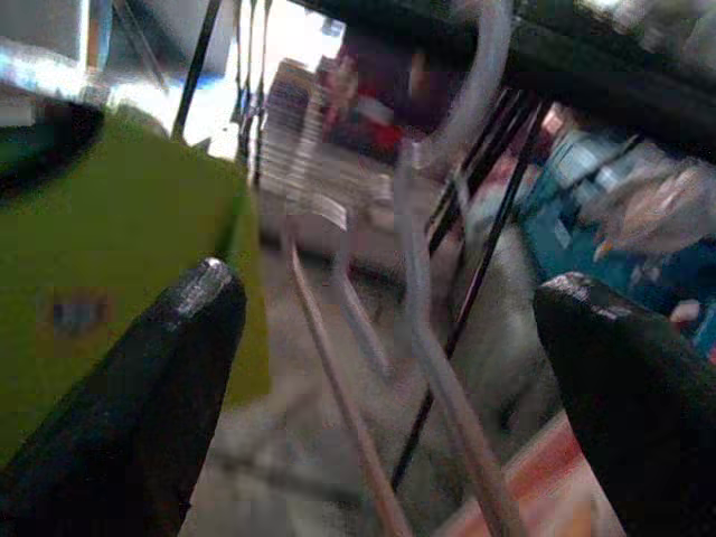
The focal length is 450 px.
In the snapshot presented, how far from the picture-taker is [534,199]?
1.098 meters

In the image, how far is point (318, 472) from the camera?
0.887 meters

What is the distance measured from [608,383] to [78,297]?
29.5 centimetres

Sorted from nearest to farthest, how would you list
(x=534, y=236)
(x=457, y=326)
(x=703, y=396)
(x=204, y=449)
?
(x=703, y=396) → (x=204, y=449) → (x=457, y=326) → (x=534, y=236)

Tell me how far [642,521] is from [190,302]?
81 mm

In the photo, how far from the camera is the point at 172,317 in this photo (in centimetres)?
7.3

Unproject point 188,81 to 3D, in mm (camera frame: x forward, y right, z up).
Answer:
(771, -290, 315)

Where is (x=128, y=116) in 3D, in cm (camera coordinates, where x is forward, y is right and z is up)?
(24.8, -12.7, 8.2)

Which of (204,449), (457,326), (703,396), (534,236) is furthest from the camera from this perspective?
(534,236)

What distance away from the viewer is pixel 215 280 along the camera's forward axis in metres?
0.088

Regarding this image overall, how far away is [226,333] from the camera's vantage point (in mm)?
87

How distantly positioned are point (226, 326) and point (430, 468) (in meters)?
0.986

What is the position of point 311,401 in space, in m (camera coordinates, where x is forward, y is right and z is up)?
(1.008, -0.103, -0.303)

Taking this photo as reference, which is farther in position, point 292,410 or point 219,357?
point 292,410

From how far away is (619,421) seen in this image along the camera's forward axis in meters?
0.074

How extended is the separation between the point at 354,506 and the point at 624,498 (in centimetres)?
89.1

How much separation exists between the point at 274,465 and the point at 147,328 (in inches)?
35.18

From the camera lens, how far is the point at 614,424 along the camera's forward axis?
0.075 m

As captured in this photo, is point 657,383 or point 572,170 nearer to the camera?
point 657,383

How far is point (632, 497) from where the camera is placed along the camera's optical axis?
2.87 inches

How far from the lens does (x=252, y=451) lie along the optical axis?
0.881 metres

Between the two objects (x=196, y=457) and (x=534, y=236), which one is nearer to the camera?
(x=196, y=457)

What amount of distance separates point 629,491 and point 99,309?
0.302m
